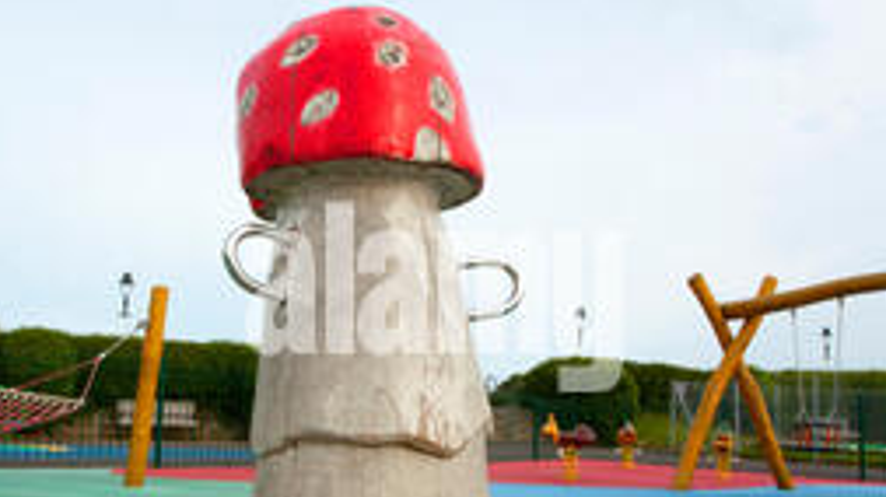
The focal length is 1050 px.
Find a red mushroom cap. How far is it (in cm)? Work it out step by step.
Location: (355, 106)
Endpoints: (239, 99), (464, 110)
Span in pixels = sqrt((464 - 239)^2 + (110 - 99)^2) = 225 px
Real span: about 32.1 cm
Distance = focal length * real span / span in pixels = 1050 * 32.1 / 225 = 149.8 cm
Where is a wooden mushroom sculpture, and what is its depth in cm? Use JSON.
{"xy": [358, 456], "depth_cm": 142.9}
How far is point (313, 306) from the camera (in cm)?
149.7
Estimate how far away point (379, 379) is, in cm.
144.7
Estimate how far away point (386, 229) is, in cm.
151.4
